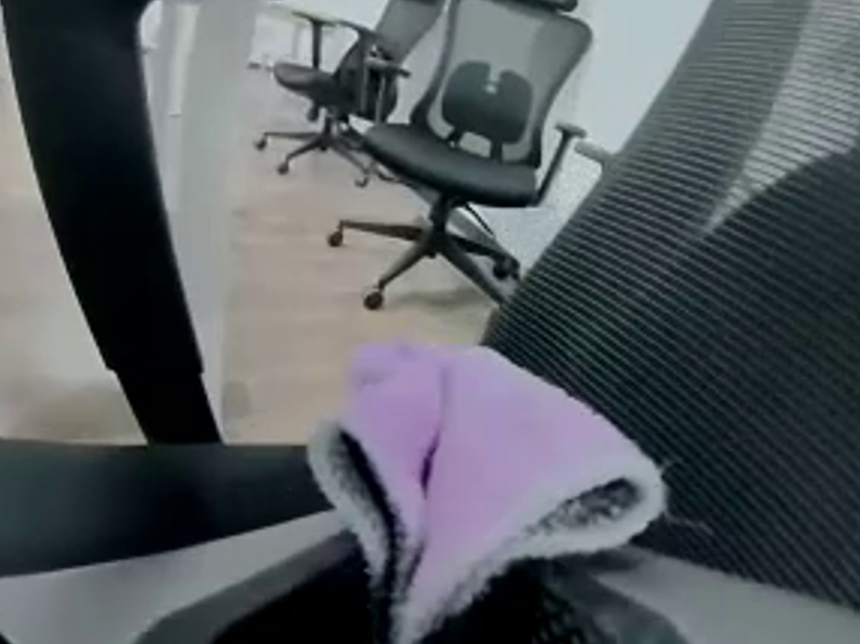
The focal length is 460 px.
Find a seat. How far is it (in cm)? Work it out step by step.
Position in the image: (485, 127)
Endpoints: (413, 111), (555, 179)
Apparent span = √((555 − 413)² + (179 − 111)²) = 157 px
Physical span ≈ 54.8 cm
Distance from the camera = focal length × physical span ÷ apparent span = 460 × 54.8 ÷ 157 = 160.6 cm
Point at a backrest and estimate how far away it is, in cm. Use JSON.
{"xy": [512, 40], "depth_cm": 144.6}
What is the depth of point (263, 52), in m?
4.235
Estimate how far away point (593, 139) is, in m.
1.410
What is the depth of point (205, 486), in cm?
21.9
